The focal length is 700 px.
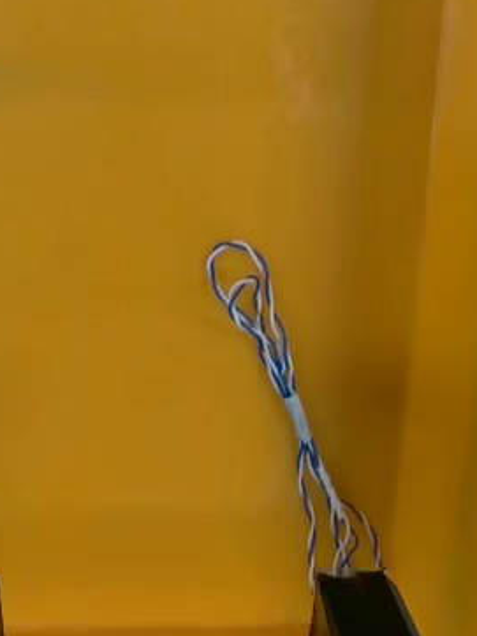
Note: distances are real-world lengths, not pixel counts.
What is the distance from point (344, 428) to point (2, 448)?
0.395 feet

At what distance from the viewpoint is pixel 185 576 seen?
266 mm

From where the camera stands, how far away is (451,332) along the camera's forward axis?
0.761 ft

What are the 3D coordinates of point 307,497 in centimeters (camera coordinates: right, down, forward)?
(2.4, 6.4, 26.2)

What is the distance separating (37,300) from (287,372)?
0.088 meters

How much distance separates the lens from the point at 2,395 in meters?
0.234

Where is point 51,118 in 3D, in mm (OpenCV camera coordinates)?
(-58, -62, 209)

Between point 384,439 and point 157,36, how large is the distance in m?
0.160

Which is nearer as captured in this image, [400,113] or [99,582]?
[400,113]

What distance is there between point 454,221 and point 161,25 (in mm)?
110

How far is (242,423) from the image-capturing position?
9.85 inches

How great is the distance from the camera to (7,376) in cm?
23.2

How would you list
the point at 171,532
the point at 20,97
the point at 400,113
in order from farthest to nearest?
the point at 171,532
the point at 400,113
the point at 20,97

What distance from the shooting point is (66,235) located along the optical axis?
0.221 m

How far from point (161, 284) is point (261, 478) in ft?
0.265

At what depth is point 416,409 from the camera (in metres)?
0.254

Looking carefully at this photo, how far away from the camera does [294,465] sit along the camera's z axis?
10.17 inches

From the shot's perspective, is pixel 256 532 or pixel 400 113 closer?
pixel 400 113

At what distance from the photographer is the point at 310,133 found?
0.731 feet

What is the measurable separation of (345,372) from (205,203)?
78mm

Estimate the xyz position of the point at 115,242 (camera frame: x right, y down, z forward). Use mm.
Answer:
(-40, -25, 224)

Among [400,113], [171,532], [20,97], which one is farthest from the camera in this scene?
[171,532]

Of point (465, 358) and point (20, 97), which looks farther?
point (465, 358)
